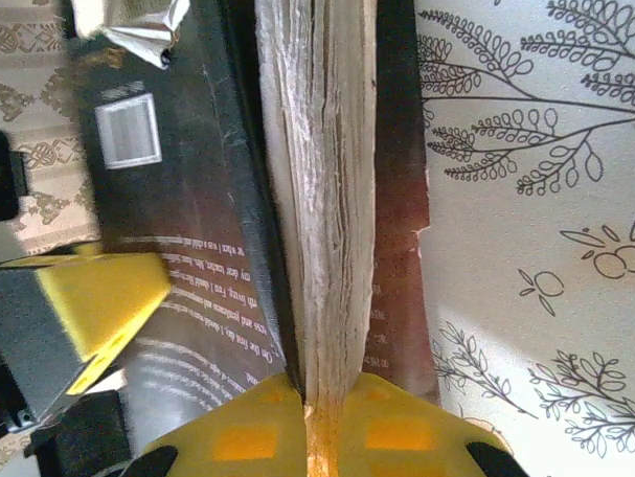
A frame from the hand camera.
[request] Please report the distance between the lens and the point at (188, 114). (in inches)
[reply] 4.7 in.
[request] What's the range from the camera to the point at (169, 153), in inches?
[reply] 5.1 in.
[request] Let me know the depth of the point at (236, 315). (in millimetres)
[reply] 125 mm.
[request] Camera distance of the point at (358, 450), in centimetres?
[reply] 6.1 cm.
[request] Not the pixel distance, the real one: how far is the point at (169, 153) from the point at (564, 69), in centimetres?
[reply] 10.8 cm.
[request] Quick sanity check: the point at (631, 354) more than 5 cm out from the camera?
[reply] Yep.
